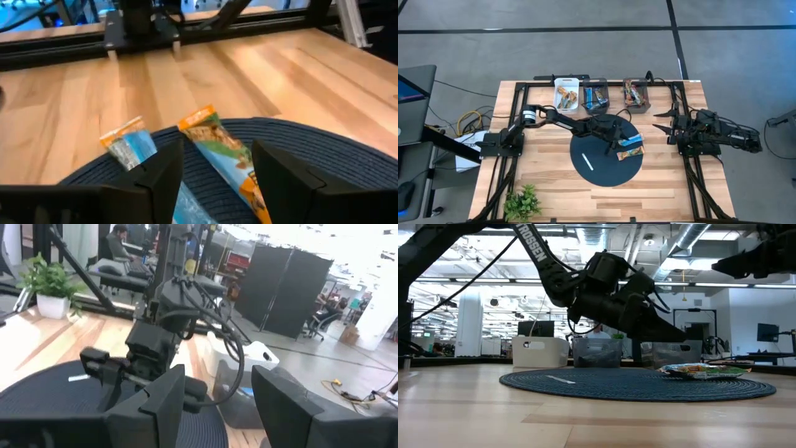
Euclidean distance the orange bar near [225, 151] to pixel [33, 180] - 166 mm
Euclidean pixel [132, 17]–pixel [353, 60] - 368 mm
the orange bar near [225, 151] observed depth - 163 mm
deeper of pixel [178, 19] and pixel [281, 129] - pixel [178, 19]
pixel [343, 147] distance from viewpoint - 190 mm
